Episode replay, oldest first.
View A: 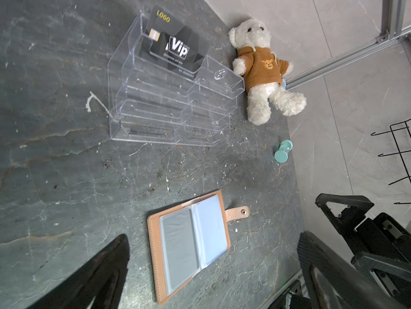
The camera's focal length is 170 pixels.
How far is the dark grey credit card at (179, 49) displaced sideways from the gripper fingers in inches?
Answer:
1.7 inches to the left
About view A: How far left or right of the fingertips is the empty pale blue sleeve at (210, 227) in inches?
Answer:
0.3 inches to the left
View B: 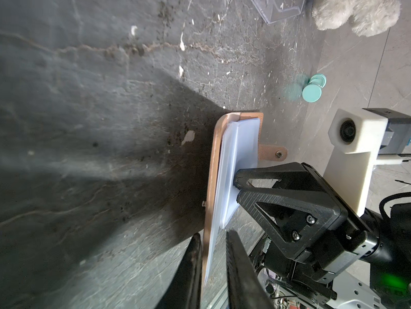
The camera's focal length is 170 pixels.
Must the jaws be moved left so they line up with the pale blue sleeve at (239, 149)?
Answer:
nope
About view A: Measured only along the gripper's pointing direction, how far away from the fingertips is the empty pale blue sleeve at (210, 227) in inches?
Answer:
approximately 6.0 inches
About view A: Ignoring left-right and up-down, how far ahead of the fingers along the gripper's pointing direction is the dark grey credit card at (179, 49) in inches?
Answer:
approximately 7.4 inches
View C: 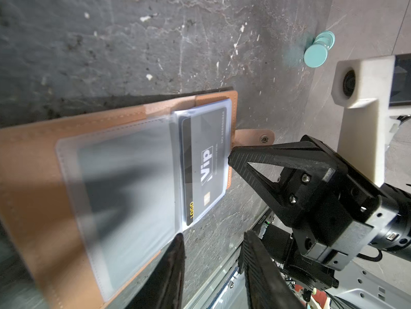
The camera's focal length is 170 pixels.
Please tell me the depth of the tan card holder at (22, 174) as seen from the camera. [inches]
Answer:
approximately 2.3 inches
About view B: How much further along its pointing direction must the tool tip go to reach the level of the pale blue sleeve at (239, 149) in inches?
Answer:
approximately 3.1 inches
